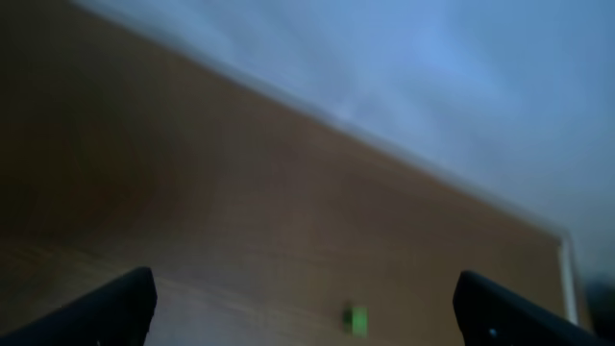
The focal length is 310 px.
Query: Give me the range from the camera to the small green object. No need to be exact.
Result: ~49 centimeters
